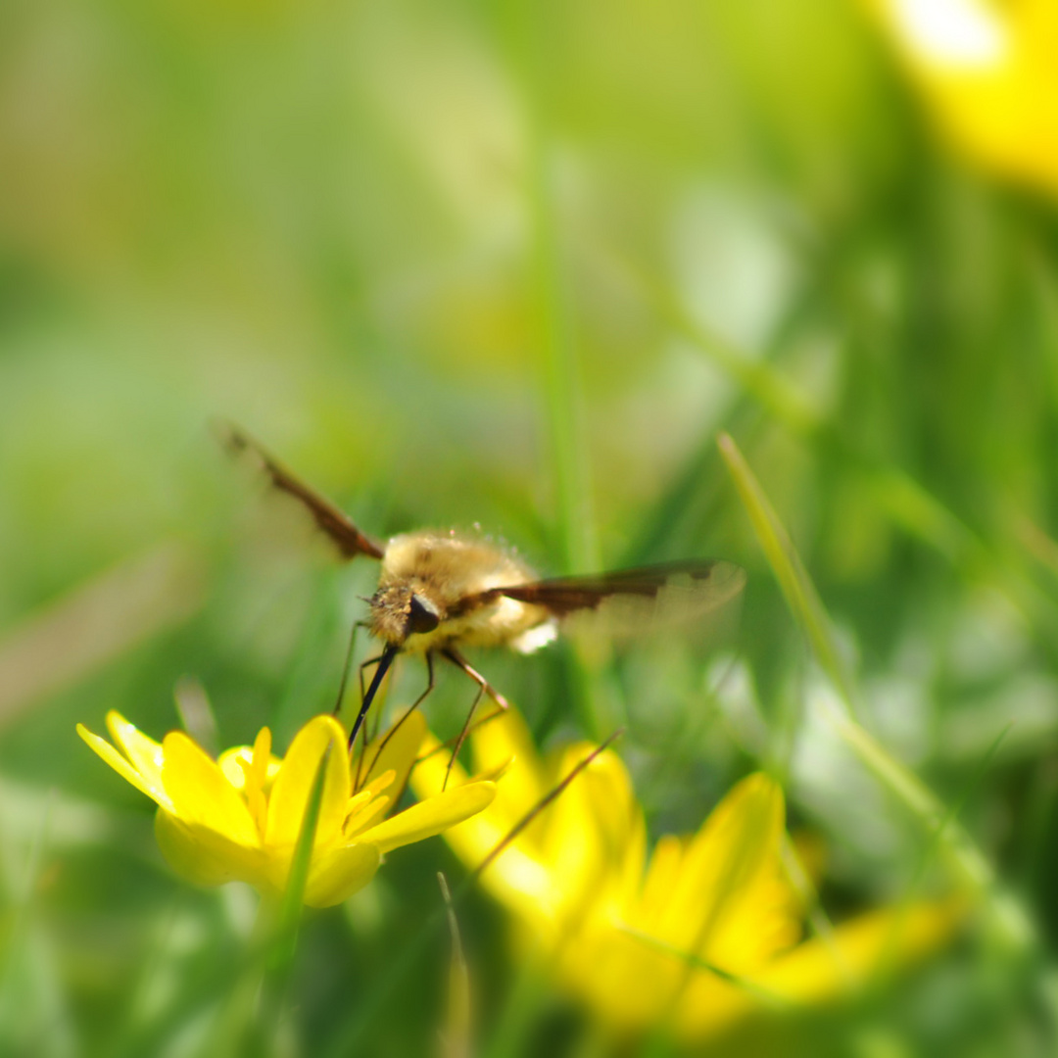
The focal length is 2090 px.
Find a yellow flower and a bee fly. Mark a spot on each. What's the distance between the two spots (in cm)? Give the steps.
Yellow flower: pixel (666, 903), depth ≈ 9.1 cm
Bee fly: pixel (487, 591), depth ≈ 9.0 cm
Offset across the image ≈ 1.6 cm
Depth offset = 9.1 − 9.0 = 0.1 cm
Straight-line distance = √(offset across the image² + depth offset²) = √(1.6² + 0.1²) = 1.6 cm
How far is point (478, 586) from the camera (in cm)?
9.1
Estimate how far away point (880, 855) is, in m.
0.109
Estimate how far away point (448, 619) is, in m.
0.090
